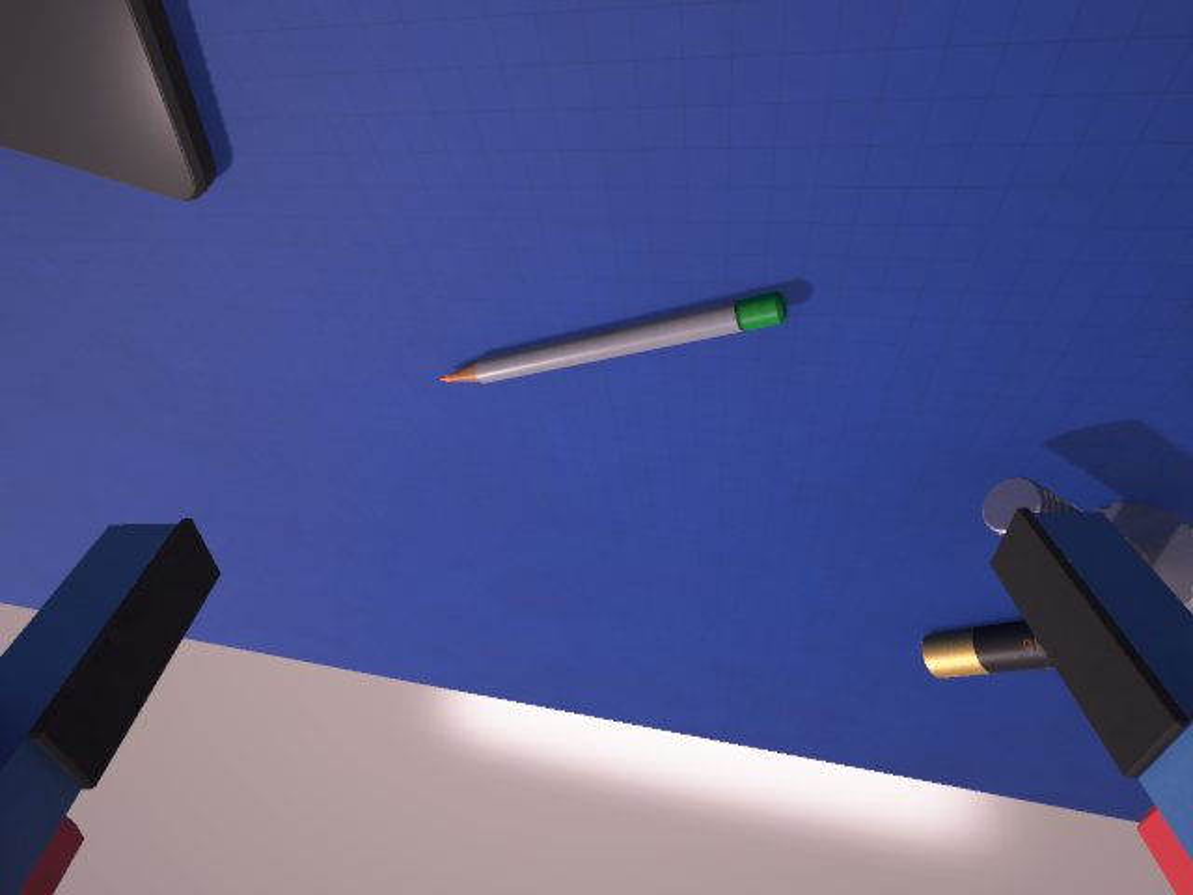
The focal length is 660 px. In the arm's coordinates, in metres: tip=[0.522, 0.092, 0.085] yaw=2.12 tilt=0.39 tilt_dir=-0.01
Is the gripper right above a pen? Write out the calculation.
Pen: at (630, 338)
Where the gripper would land: (687, 168)
Offset right in the picture ≈ -0.009 m
Offset up in the picture ≈ -0.044 m
Picture right, in the arm's axes = (cos(yaw), sin(yaw)) = (cos(2.12), sin(2.12)) = (-0.522, 0.853)
Picture up, in the arm's axes = (-sin(yaw), cos(yaw)) = (-0.853, -0.522)
Move = offset right × picture right + offset up × picture up = -0.009 × (-0.522, 0.853) + (-0.044) × (-0.853, -0.522) = (0.042, 0.015) m
Goal = tip + move = (0.522, 0.092) + (0.042, 0.015) = (0.564, 0.107) m
Distance to move = √(0.042² + 0.015²) = 0.045 m
Lined up (within 0.02 m)? 0.045 ≥ 0.02, so no
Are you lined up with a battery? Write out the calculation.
Battery: at (985, 649)
Where the gripper would land: (687, 168)
Offset right in the picture ≈ 0.137 m
Offset up in the picture ≈ -0.184 m
Picture right, in the arm's axes = (cos(yaw), sin(yaw)) = (cos(2.12), sin(2.12)) = (-0.522, 0.853)
Picture up, in the arm's axes = (-sin(yaw), cos(yaw)) = (-0.853, -0.522)
Move = offset right × picture right + offset up × picture up = 0.137 × (-0.522, 0.853) + (-0.184) × (-0.853, -0.522) = (0.085, 0.213) m
Goal = tip + move = (0.522, 0.092) + (0.085, 0.213) = (0.607, 0.305) m
Distance to move = √(0.085² + 0.213²) = 0.229 m
Lined up (within 0.02 m)? 0.229 ≥ 0.02, so no
